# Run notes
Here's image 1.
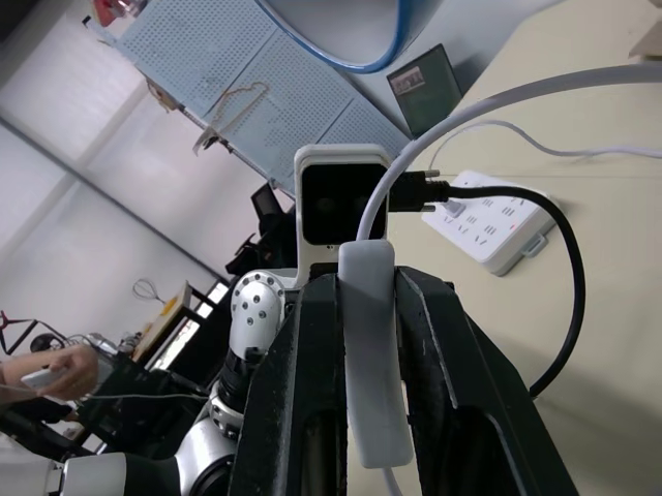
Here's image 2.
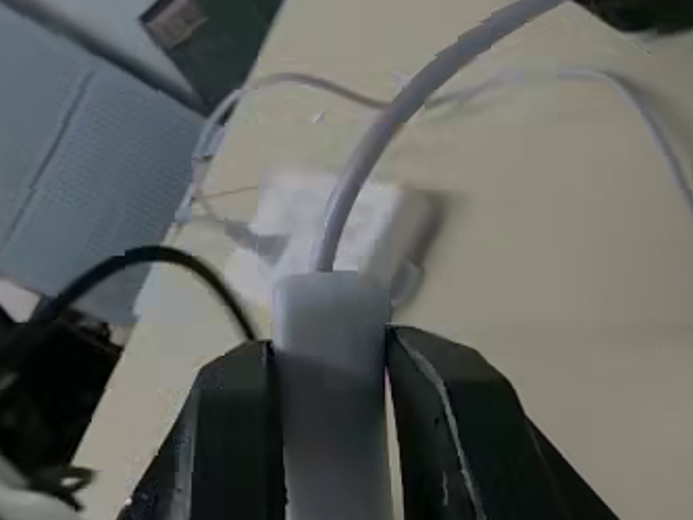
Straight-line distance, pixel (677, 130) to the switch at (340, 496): 25.0 centimeters.
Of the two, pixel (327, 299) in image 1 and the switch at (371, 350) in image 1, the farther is the switch at (371, 350) in image 1.
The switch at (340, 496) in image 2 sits 10.1 centimeters from the camera.
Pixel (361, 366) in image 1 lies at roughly 10.0 centimeters from the camera.
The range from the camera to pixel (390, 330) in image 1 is 9.8 centimeters.
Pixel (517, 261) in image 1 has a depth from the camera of 37.1 centimeters.
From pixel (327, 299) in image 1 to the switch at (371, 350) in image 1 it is 2.8 centimeters.
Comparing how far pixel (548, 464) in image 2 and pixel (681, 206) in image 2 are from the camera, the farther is pixel (681, 206) in image 2.
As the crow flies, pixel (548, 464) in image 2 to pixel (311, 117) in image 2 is 54.5 centimeters.
